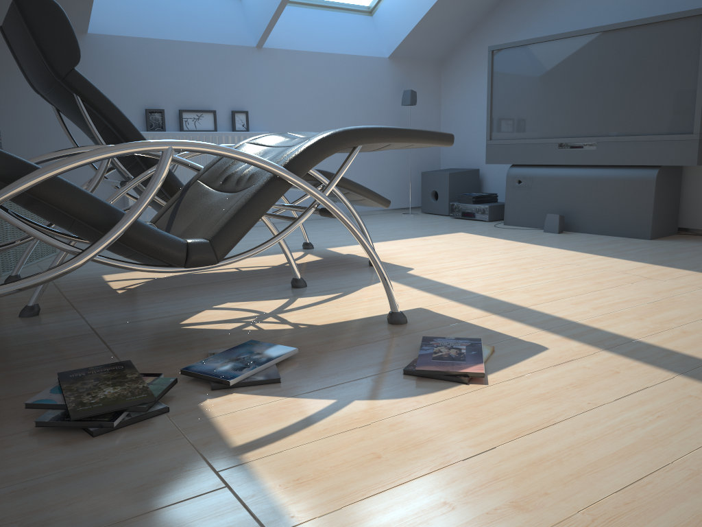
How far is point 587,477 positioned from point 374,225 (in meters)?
4.07

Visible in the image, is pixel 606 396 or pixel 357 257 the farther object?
pixel 357 257

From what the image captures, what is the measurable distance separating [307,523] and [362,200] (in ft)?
8.43

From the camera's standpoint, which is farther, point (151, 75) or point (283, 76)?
point (283, 76)

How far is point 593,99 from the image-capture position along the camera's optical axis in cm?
433

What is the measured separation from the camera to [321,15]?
223 inches

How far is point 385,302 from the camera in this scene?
256 cm

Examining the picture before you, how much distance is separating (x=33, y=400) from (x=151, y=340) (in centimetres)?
62

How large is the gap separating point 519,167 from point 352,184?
2129 mm

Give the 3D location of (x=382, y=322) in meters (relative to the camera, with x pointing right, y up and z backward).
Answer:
(0.12, -0.22, -2.26)

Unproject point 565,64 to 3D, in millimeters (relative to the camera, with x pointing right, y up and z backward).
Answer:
(1579, 1463, -4465)

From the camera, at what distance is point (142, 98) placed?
4.68 metres

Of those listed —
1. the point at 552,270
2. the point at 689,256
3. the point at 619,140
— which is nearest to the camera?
the point at 552,270

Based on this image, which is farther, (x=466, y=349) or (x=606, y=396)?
(x=466, y=349)

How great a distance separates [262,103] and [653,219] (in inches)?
126

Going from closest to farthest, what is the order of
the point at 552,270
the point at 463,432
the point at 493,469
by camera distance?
the point at 493,469
the point at 463,432
the point at 552,270

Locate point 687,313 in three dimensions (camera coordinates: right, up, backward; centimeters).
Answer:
(128, -19, -231)

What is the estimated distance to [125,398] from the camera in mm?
1453

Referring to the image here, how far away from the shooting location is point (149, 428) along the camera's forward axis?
1.43 m

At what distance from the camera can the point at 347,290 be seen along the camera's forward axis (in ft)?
9.15

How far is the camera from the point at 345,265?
3.40 meters

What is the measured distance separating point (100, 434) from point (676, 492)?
121 cm

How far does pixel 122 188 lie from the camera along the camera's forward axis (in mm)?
2577
